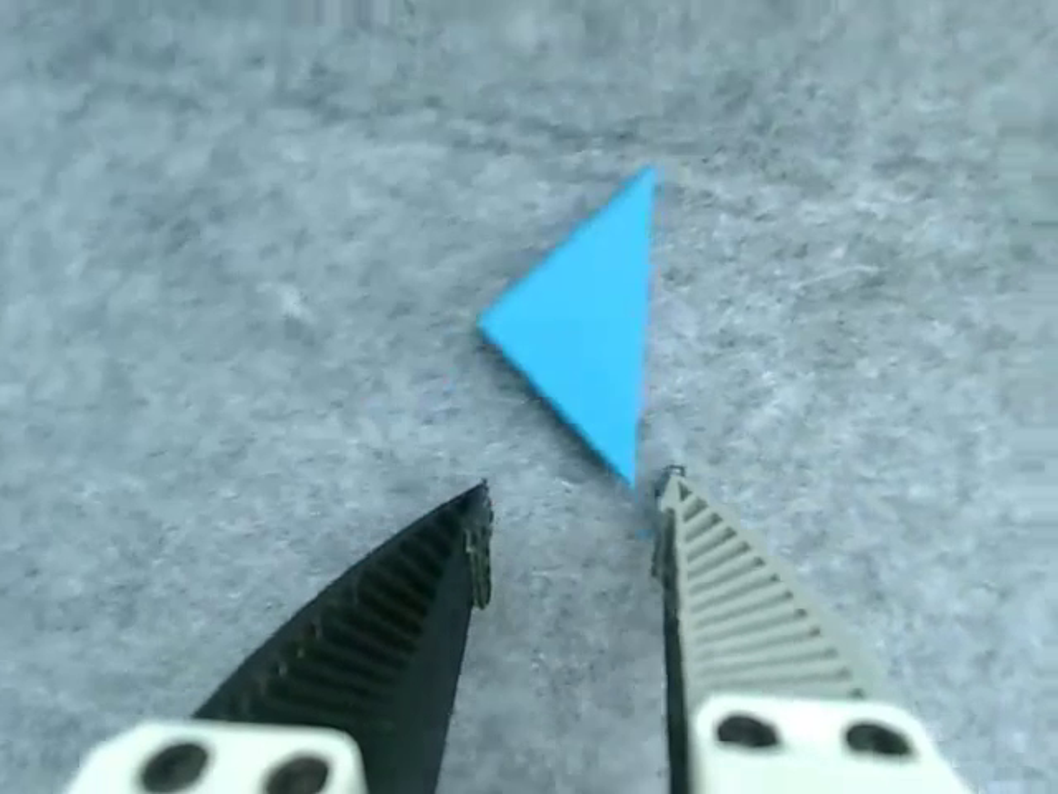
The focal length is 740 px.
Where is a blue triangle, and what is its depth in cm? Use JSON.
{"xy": [582, 323], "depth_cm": 11.1}
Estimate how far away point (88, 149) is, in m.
0.111
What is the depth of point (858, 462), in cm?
11.8
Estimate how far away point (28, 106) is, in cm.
11.0
